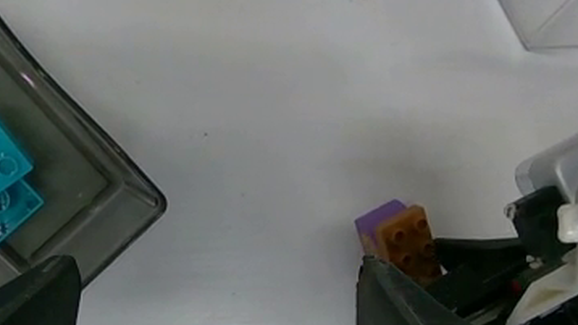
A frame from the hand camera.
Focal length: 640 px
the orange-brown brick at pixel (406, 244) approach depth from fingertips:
13.5 cm
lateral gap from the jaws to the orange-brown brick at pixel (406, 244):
11.1 cm to the right
